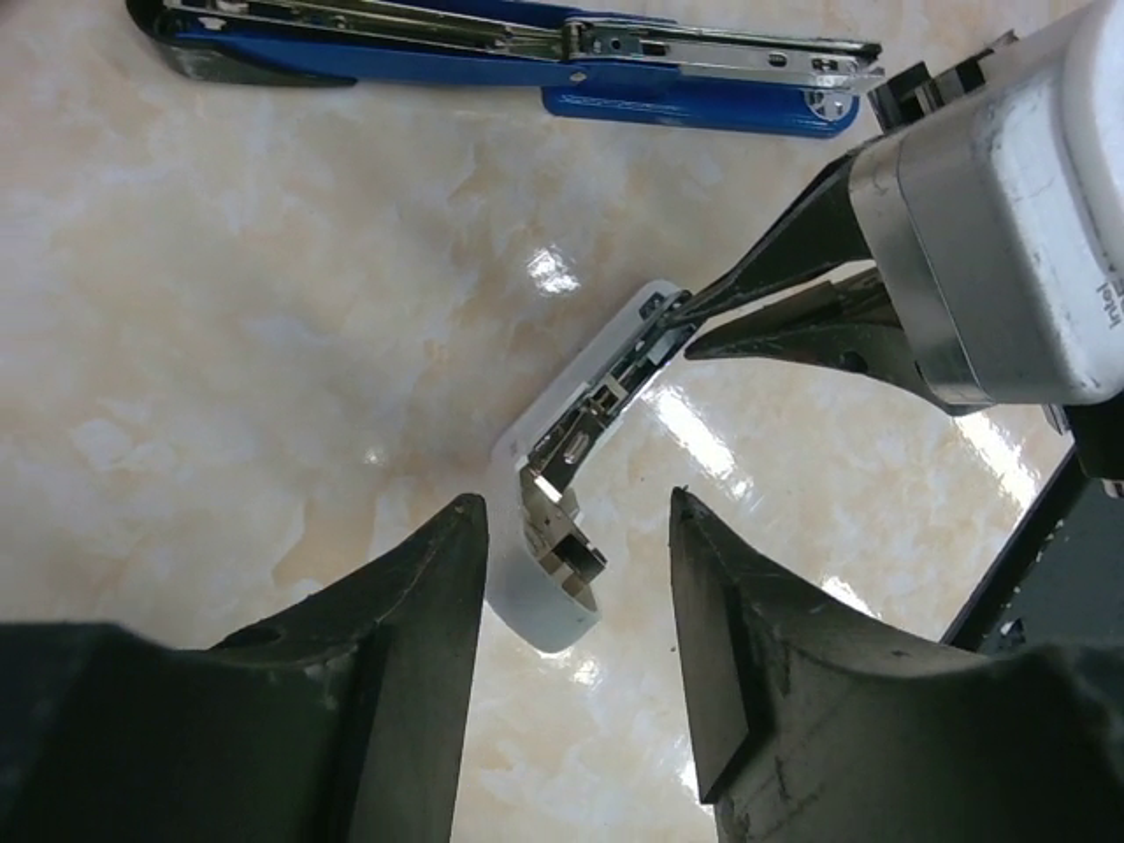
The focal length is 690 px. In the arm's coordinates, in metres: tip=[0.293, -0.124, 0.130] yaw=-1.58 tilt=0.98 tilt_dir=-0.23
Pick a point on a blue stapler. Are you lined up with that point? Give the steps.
Blue stapler: pixel (603, 65)
Spot straight below the gripper: (481, 496)
Offset right in the image ≈ 0.038 m
Offset up in the image ≈ 0.159 m
Image right, in the arm's axes = (cos(yaw), sin(yaw)) = (cos(-1.58), sin(-1.58)) = (-0.009, -1.000)
Image up, in the arm's axes = (-sin(yaw), cos(yaw)) = (1.000, -0.009)
Move = offset right * image right + offset up * image up = 0.038 * (-0.009, -1.000) + 0.159 * (1.000, -0.009) = (0.159, -0.039) m
Goal = tip + move = (0.293, -0.124) + (0.159, -0.039) = (0.452, -0.163) m
Distance to move = sqrt(0.159^2 + (-0.039)^2) = 0.164 m
Lined up (within 0.02 m)? 0.164 >= 0.02, so no
